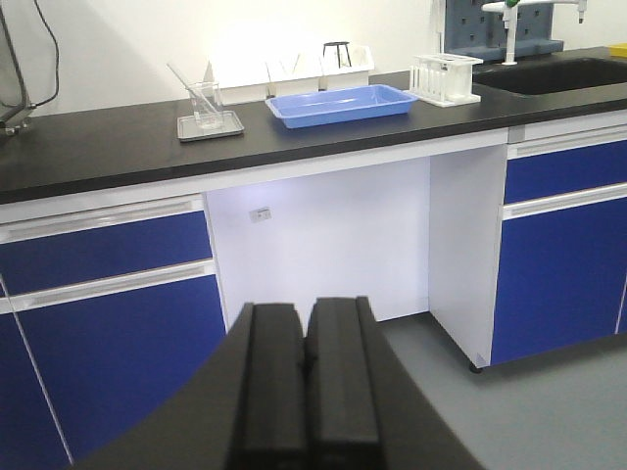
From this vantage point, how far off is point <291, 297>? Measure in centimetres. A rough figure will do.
149 centimetres
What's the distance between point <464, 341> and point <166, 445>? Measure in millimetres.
1473 millimetres
